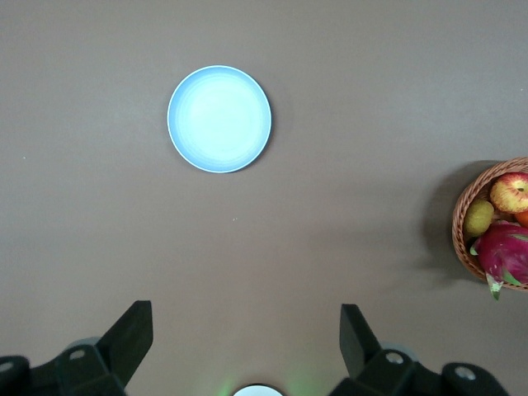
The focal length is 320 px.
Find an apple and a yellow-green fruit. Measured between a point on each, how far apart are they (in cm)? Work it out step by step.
Apple: pixel (508, 194), depth ≈ 55.6 cm
Yellow-green fruit: pixel (479, 214), depth ≈ 57.2 cm
Difference in the image plane ≈ 5.5 cm
Depth difference = 57.2 - 55.6 = 1.6 cm
Total distance = √(difference in the image plane² + depth difference²) = √(5.5² + 1.6²) = 5.7 cm
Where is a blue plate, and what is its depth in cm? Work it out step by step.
Location: (219, 115)
Opposite edges: (219, 66), (219, 172)
Apparent span = 172 - 66 = 106 px
Physical span ≈ 19.8 cm
Distance = focal length · physical span / apparent span = 320 · 19.8 / 106 = 59.8 cm
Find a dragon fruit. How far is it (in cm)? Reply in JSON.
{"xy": [501, 249], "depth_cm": 53.8}
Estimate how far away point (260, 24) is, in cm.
59.6
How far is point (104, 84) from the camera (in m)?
0.624
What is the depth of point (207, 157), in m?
0.628
